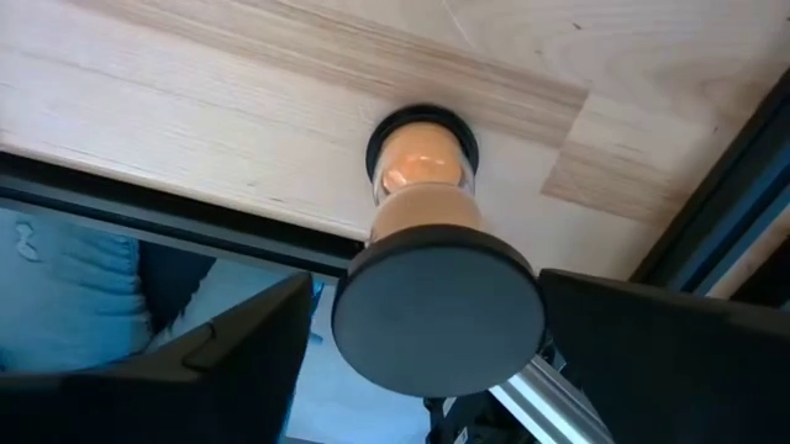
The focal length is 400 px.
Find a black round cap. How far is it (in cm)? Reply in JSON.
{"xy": [437, 310], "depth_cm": 8.2}
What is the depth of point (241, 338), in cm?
6.8
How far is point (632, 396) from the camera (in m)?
0.07
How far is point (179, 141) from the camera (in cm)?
17.2
